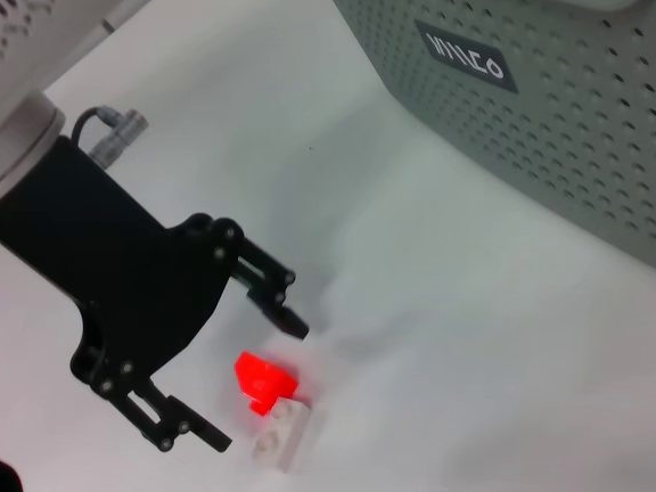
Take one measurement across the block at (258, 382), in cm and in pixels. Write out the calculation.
Real size ≈ 1.9 cm
Edge pixels: (249, 395), (274, 364)
Size in the image = √((274 − 249)² + (395 − 364)²) = 40 px
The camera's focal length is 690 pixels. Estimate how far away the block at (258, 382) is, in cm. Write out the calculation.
Distance from the camera = focal length × real size / size in the image = 690 × 1.9 / 40 = 32.8 cm
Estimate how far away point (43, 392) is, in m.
0.443
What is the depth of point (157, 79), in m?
0.619
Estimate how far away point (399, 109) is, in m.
0.435
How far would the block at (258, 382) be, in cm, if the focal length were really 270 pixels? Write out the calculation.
Distance from the camera = focal length × real size / size in the image = 270 × 1.9 / 40 = 12.8 cm
